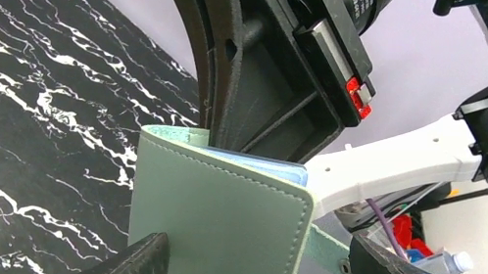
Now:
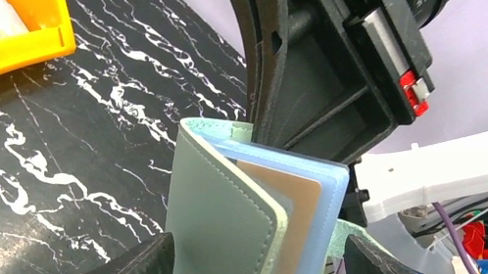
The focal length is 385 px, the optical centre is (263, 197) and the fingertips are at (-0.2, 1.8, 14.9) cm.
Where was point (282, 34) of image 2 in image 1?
[237, 42]
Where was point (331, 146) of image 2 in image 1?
[284, 149]
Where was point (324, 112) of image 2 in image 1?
[278, 116]
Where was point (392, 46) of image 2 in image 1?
[338, 54]
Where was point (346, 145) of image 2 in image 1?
[298, 147]
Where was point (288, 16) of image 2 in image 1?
[242, 24]
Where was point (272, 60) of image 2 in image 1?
[228, 66]
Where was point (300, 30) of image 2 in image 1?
[253, 38]
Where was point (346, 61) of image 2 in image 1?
[296, 68]
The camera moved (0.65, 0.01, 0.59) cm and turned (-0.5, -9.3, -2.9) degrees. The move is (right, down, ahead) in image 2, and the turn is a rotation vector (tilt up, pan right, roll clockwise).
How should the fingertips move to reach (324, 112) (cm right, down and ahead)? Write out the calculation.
Match in image 1: (278, 116)
Lens distortion: too large to triangulate
Depth ~ 17.2 cm
Right of the camera = (x - centre x) * depth / focal length = (324 - 263) * 17.2 / 385 = 2.7 cm
Down from the camera = (y - centre y) * depth / focal length = (112 - 197) * 17.2 / 385 = -3.8 cm
From the fingertips = (right, down, depth) - fingertips = (2.7, -3.8, 17.2) - (-0.2, 1.8, 14.9) = (2.9, -5.6, 2.3) cm
Would the fingertips close on that exact spot? no
